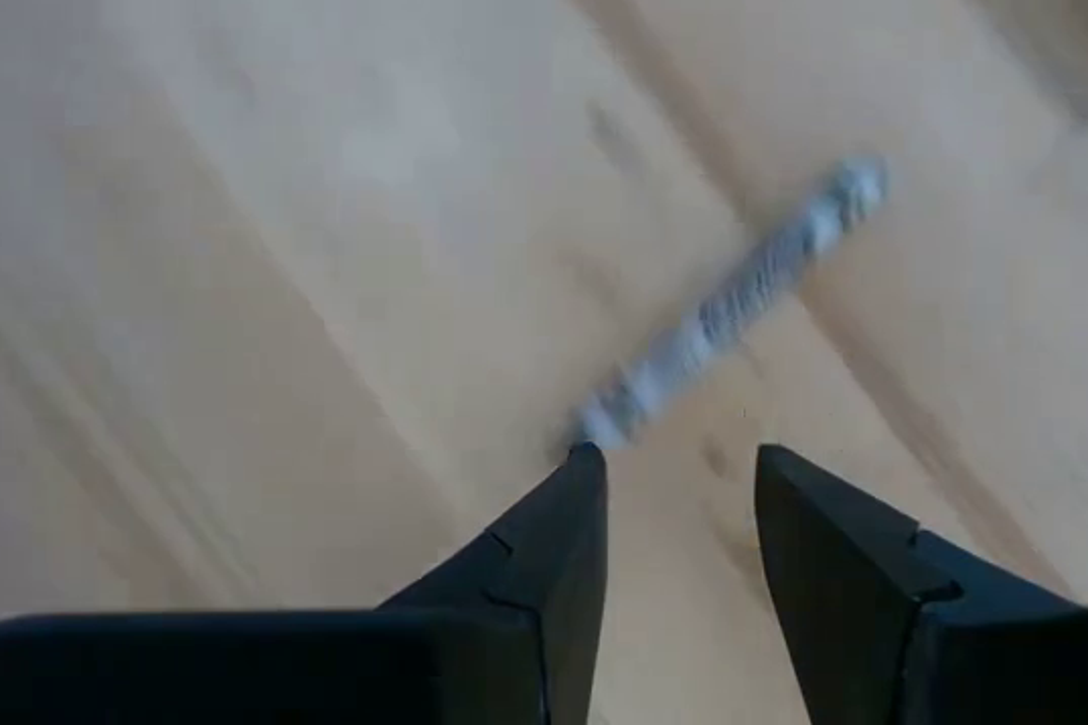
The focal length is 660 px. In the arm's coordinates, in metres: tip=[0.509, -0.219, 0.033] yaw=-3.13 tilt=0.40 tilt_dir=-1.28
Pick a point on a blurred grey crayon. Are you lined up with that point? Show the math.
Blurred grey crayon: at (734, 327)
Where the gripper would land: (696, 451)
Offset right in the image ≈ 0.008 m
Offset up in the image ≈ 0.027 m
Image right, in the arm's axes = (cos(yaw), sin(yaw)) = (cos(-3.13), sin(-3.13)) = (-1.000, -0.012)
Image up, in the arm's axes = (-sin(yaw), cos(yaw)) = (0.012, -1.000)
Move = offset right × image right + offset up × image up = 0.008 × (-1.000, -0.012) + 0.027 × (0.012, -1.000) = (-0.008, -0.027) m
Target = tip + move = (0.509, -0.219) + (-0.008, -0.027) = (0.501, -0.246) m
Length of the move = √((-0.008)² + (-0.027)²) = 0.028 m
Lined up (within 0.02 m)? 0.028 ≥ 0.02, so no
